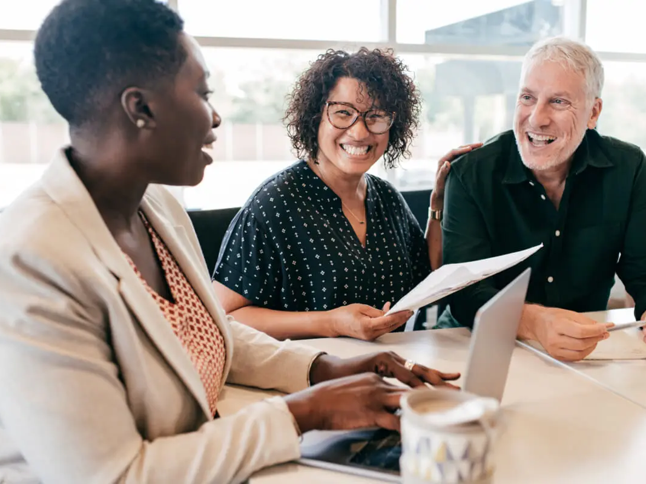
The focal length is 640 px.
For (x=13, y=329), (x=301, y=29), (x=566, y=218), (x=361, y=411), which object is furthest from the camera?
(x=301, y=29)

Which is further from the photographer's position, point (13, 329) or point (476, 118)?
point (476, 118)

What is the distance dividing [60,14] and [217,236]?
1.11 m

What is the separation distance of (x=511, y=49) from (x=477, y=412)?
3.30 meters

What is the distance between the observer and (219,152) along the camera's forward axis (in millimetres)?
3301

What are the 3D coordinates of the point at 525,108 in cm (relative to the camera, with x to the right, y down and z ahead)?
(58, -38, 183)

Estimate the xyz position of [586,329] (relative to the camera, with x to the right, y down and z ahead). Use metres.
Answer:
(0.55, 0.18, 1.35)

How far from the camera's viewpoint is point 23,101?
2945 mm

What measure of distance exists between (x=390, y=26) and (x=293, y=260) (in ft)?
6.45

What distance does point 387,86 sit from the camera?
1888mm

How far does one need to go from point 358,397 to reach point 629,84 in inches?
147

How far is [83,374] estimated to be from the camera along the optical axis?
795 mm

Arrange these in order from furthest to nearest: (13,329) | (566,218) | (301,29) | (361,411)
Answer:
(301,29), (566,218), (361,411), (13,329)

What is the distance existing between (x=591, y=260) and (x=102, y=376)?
1.50 meters

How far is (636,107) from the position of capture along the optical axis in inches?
160

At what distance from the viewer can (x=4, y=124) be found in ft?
9.59

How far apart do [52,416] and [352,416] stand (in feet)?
1.39

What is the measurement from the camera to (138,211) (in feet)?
3.82

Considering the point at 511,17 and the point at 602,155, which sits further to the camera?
the point at 511,17

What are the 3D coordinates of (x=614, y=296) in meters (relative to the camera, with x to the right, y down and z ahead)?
(1.51, 0.28, 3.34)

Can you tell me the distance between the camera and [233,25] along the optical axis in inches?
122

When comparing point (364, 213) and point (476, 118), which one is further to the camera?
point (476, 118)

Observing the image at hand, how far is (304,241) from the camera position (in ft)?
5.82
